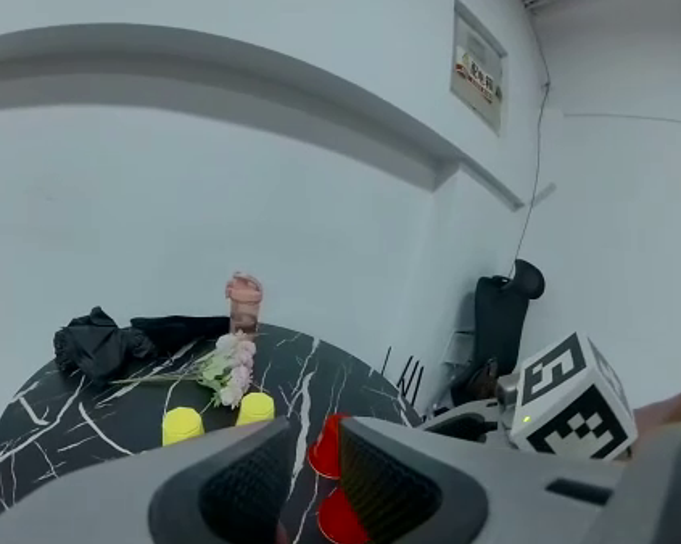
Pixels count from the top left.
the black chair at pixel column 501, row 319 z distance from camera: 44.8 inches.
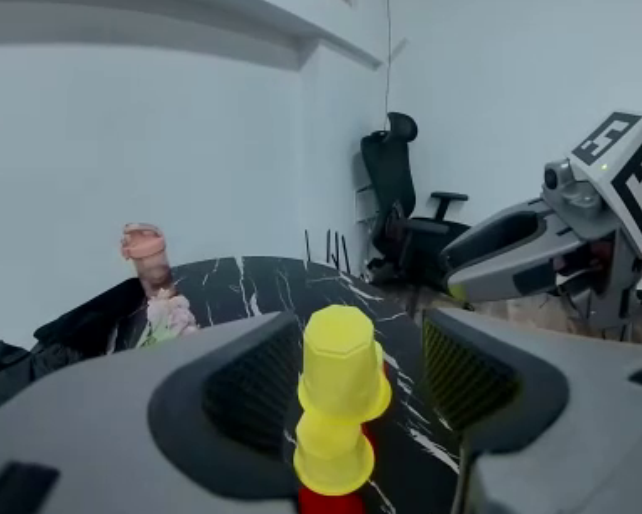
the point at column 384, row 44 z distance from camera: 45.3 inches.
